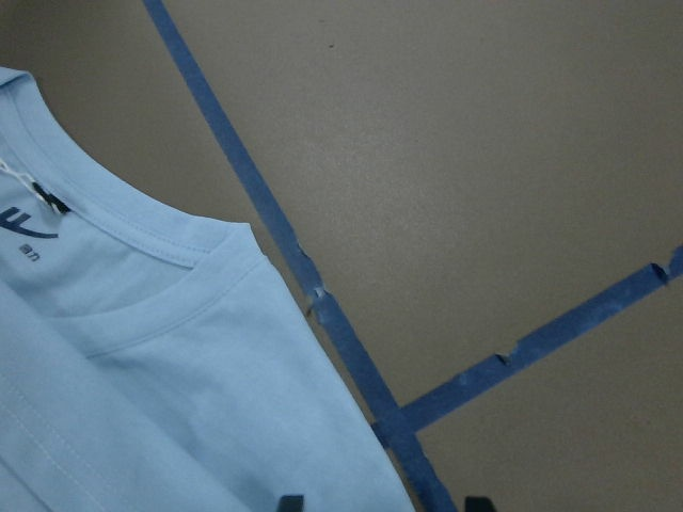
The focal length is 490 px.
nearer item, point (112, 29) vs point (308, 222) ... point (308, 222)
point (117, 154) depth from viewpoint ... 24.4 centimetres
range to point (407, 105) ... 25.0 centimetres
